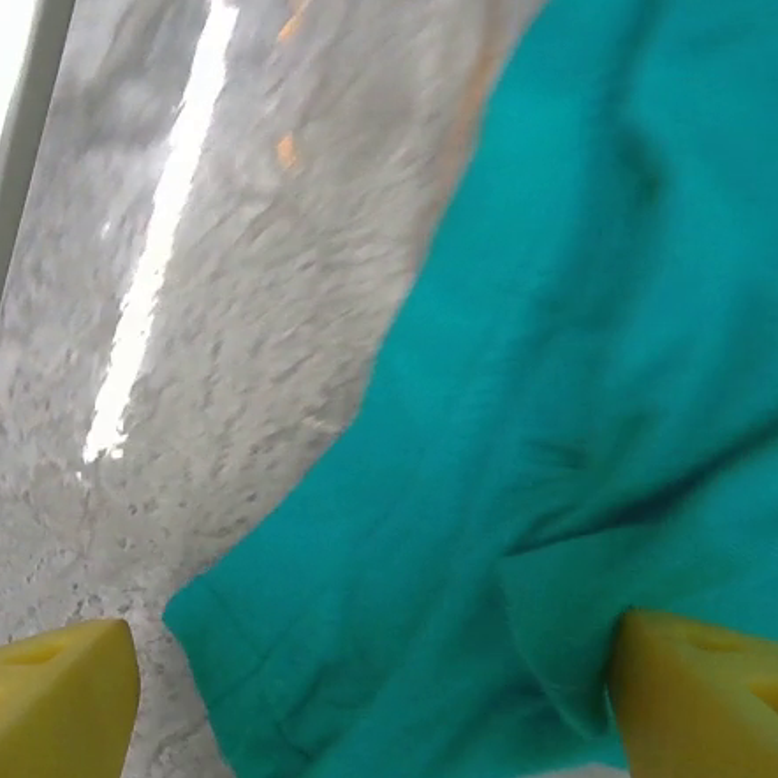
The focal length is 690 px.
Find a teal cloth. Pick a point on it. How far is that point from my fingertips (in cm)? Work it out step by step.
Where the fingertips would meet: at (372, 648), depth ≈ 9.3 cm
Teal cloth: at (646, 396), depth ≈ 10.0 cm
Forward = object depth - fingertip depth = 10.0 - 9.3 = 0.7 cm
Right of the fingertips ≈ 4.0 cm
Down from the fingertips ≈ -3.4 cm
Total distance = sqrt(forward^2 + right^2 + down^2) = sqrt(0.7^2 + 4.0^2 + (-3.4)^2) = 5.3 cm
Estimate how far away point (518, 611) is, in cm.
10.1
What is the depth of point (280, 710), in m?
0.109
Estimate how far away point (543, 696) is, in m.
0.103
